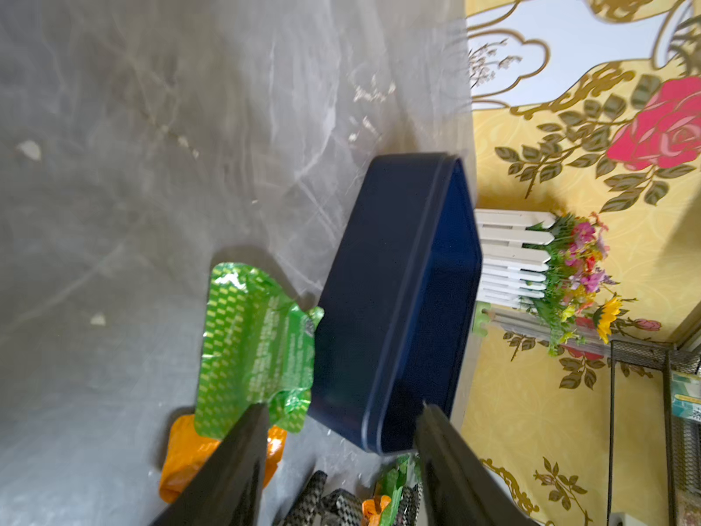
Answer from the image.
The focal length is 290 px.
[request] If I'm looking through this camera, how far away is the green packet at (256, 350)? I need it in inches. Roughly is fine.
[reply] 5 inches
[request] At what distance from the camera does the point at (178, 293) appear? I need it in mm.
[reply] 115 millimeters
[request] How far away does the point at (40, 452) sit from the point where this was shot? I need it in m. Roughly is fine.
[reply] 0.09 meters
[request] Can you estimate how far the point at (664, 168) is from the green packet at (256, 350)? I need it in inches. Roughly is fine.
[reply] 24 inches
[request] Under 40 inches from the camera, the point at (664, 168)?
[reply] Yes
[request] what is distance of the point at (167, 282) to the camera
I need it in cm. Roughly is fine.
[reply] 11 centimeters
